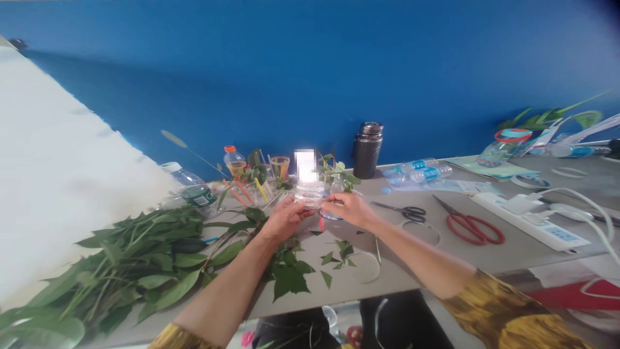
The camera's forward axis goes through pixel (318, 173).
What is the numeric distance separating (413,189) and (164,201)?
80.2cm

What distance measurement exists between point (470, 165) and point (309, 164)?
2.244 feet

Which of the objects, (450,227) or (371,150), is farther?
(371,150)

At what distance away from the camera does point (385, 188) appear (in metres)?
0.537

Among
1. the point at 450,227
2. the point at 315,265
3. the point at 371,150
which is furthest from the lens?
the point at 371,150

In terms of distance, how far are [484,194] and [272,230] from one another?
603 millimetres

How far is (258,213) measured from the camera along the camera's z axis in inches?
17.60

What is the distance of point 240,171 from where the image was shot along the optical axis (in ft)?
1.715

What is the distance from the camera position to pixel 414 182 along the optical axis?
0.563 meters

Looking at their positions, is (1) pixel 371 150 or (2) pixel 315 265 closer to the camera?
(2) pixel 315 265

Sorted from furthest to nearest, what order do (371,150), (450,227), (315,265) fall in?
1. (371,150)
2. (450,227)
3. (315,265)

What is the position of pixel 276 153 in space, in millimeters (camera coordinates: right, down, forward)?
(-144, -92, 524)

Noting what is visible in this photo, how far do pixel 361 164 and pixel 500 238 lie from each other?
1.380ft

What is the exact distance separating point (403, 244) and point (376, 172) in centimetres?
42.0

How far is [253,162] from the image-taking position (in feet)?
1.389

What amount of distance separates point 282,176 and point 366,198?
310 mm

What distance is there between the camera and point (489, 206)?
42.2cm

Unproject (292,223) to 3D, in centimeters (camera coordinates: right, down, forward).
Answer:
(-5.9, 15.2, 34.9)

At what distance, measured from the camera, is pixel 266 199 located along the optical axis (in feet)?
1.553

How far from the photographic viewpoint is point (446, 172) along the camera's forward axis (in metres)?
0.547

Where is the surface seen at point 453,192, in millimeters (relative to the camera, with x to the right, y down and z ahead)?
(445, 84, 507)

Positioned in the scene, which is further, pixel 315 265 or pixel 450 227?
pixel 450 227

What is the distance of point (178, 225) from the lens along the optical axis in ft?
1.251
